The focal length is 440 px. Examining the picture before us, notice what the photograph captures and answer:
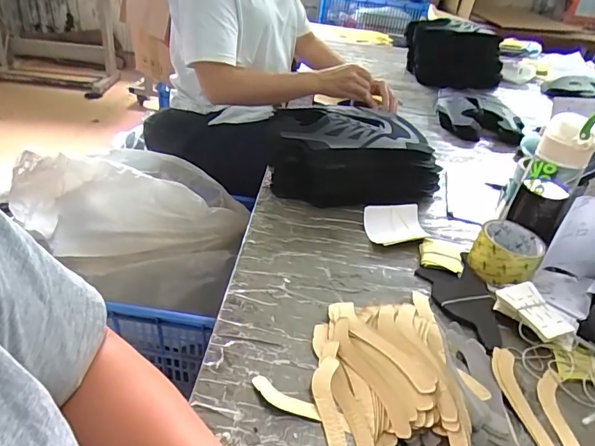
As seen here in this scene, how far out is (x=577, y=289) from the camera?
623 millimetres

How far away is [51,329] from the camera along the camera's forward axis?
295mm

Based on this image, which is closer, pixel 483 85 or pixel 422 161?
pixel 422 161

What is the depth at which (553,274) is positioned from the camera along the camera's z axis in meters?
0.646

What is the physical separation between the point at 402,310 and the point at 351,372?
0.096 m

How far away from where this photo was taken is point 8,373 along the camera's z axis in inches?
8.76

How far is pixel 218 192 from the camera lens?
1.049 metres

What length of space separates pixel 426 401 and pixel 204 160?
805 millimetres

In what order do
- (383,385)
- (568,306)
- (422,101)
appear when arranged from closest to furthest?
(383,385) → (568,306) → (422,101)

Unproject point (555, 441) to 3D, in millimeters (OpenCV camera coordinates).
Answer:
(257, 217, 442)

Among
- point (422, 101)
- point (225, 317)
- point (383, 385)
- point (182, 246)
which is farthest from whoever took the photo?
point (422, 101)

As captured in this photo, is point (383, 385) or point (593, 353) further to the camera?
point (593, 353)

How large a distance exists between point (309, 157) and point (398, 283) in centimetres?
25.7

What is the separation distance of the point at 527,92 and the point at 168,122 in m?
1.043

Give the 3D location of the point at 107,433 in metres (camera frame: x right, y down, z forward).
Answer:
(-0.135, 0.149, 0.312)

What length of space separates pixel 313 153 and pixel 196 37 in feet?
1.736

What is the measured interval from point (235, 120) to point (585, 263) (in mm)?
817

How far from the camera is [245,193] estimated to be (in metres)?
1.035

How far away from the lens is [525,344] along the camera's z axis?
538mm

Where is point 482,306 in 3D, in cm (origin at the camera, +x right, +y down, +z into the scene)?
(23.9, 10.8, 57.4)

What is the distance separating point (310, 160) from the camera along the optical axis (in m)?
0.729

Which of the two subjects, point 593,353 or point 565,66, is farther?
point 565,66

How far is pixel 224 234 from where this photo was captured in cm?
93.0
